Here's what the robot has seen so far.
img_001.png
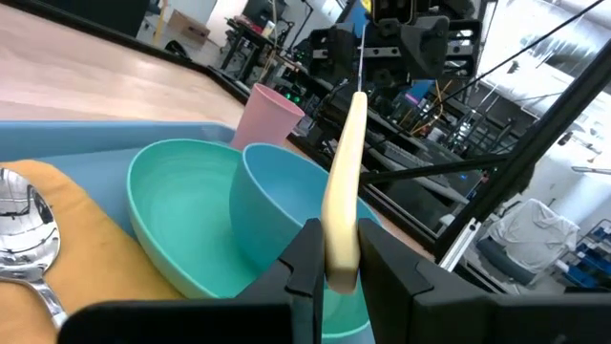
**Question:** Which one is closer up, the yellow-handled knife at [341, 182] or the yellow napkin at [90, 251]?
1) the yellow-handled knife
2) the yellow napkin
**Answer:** 1)

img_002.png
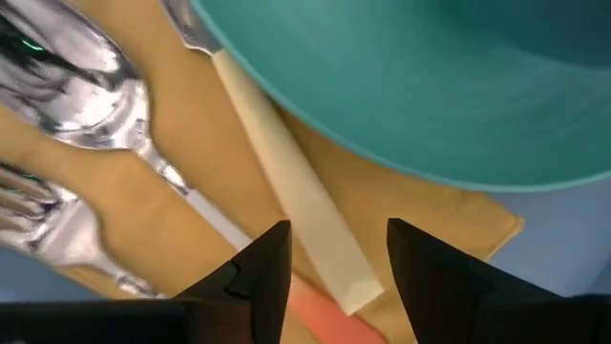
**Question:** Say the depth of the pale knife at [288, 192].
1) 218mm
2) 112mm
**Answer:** 2)

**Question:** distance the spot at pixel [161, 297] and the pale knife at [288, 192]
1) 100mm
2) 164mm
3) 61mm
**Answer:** 3)

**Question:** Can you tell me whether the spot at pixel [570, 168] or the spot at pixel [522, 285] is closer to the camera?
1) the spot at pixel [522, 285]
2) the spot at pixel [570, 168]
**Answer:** 1)

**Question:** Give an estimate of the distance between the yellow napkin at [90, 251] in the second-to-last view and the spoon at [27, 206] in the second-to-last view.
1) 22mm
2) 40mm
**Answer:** 2)

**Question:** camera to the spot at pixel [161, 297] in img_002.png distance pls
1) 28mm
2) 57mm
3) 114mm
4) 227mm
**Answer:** 3)

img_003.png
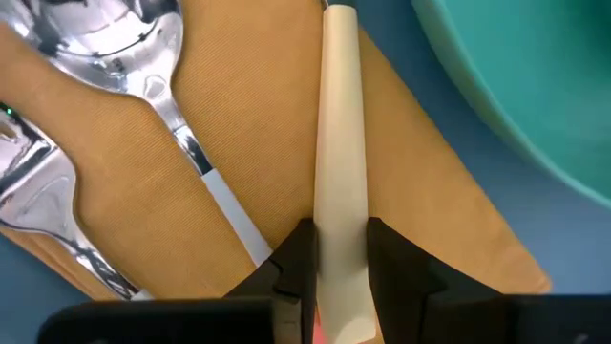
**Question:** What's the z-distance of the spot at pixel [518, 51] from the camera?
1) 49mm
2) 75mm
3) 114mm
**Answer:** 3)

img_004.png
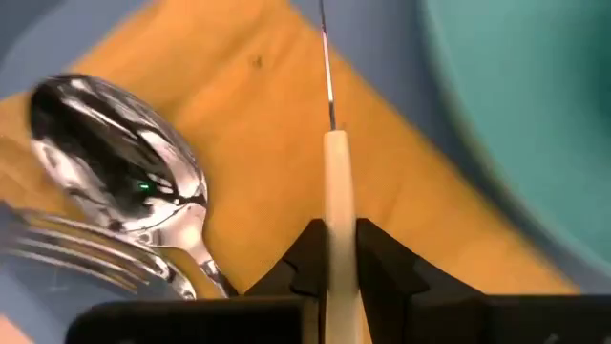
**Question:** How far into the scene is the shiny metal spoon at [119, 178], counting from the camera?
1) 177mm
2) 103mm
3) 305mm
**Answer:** 2)

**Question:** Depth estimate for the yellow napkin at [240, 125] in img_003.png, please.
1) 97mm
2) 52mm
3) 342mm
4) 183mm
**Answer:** 1)

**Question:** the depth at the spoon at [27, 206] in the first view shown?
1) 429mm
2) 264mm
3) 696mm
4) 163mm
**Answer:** 4)

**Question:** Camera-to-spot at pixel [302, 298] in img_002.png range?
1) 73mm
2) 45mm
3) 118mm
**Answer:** 3)

